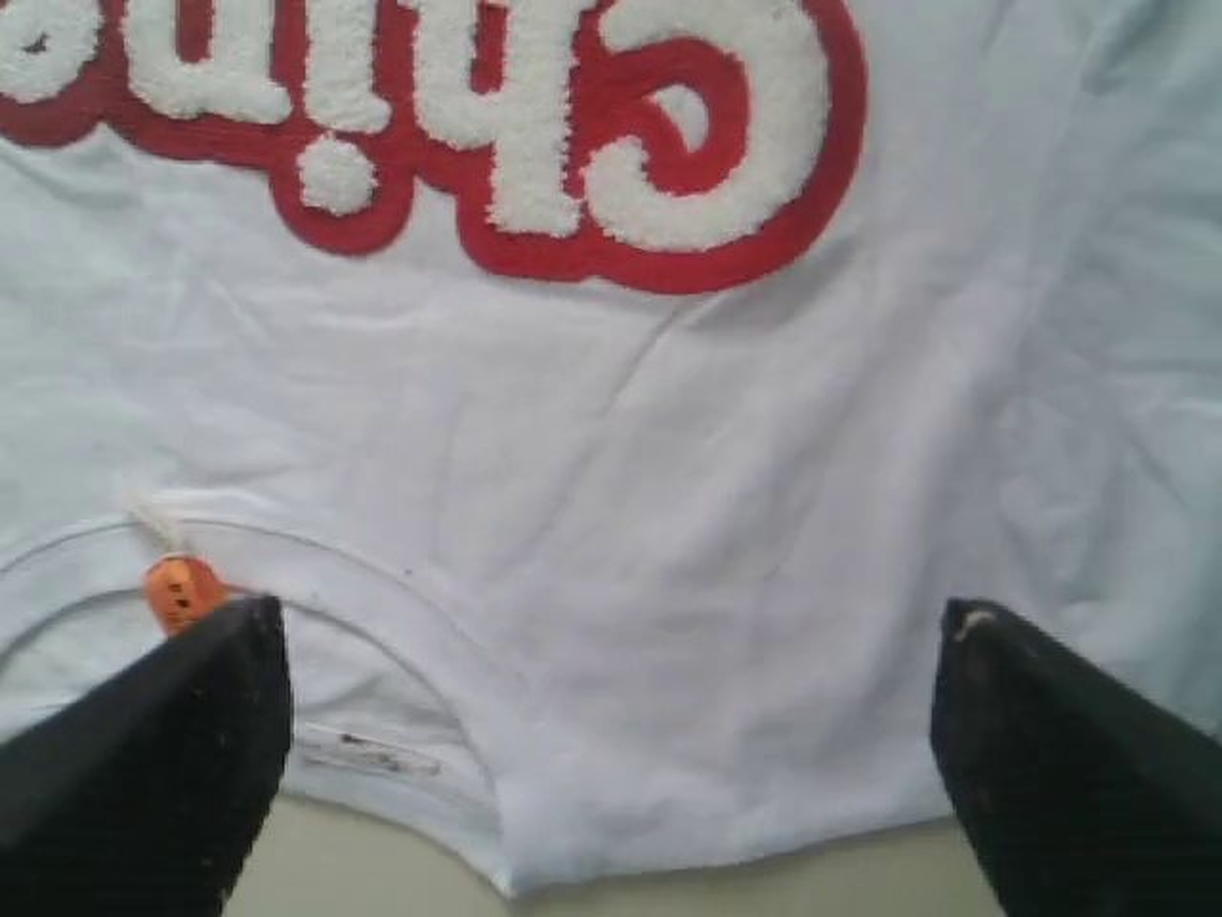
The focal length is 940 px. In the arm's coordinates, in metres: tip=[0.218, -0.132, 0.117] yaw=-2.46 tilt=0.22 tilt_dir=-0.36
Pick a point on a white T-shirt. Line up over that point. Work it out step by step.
White T-shirt: at (617, 354)
Going straight down, the gripper lands at: (669, 454)
Error right in the image ≈ -0.013 m
Error up in the image ≈ 0.026 m
Image right, in the arm's axes = (cos(yaw), sin(yaw)) = (cos(-2.46), sin(-2.46)) = (-0.777, -0.630)
Image up, in the arm's axes = (-sin(yaw), cos(yaw)) = (0.630, -0.777)
Move = error right × image right + error up × image up = -0.013 × (-0.777, -0.630) + 0.026 × (0.630, -0.777) = (0.026, -0.012) m
New position = tip + move = (0.218, -0.132) + (0.026, -0.012) = (0.244, -0.144) m
Distance to move = √(0.026² + (-0.012)²) = 0.029 m
Lined up to begin with (within 0.02 m)? 0.029 ≥ 0.02, so no
